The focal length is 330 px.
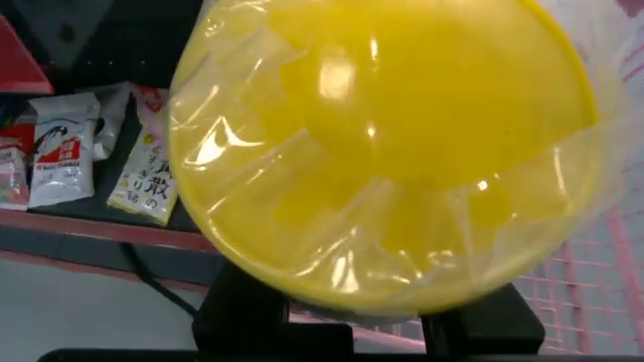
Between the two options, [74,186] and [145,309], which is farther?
[145,309]

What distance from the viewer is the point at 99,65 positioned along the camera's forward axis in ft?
2.213

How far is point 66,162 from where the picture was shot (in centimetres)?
61.4

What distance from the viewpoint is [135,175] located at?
1.923 ft

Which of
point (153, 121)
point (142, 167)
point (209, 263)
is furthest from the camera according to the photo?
point (209, 263)

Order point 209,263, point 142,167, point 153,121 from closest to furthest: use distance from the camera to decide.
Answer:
point 153,121
point 142,167
point 209,263

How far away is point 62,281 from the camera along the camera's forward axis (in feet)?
3.519

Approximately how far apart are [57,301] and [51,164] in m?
0.678

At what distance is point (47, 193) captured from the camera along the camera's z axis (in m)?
0.618

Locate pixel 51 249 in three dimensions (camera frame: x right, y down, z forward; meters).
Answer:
(-0.859, 0.212, 1.067)

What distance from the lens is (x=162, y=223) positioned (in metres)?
0.561

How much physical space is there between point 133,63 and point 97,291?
766 mm

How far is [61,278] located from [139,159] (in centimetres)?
78.1

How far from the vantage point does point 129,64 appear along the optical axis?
25.76 inches

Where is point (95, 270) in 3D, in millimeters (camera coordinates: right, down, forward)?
(-704, 274, 1043)

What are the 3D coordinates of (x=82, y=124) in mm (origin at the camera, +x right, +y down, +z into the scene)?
(-451, -114, 630)

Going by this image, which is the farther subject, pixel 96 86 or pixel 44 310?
pixel 44 310

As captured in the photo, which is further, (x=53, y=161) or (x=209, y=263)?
(x=209, y=263)

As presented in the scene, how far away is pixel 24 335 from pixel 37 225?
0.654 metres

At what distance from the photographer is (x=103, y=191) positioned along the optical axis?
0.614 m

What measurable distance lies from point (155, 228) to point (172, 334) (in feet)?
1.775

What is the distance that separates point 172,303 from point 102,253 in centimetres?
28.9

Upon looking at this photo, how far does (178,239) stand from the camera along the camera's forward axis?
57.5 cm
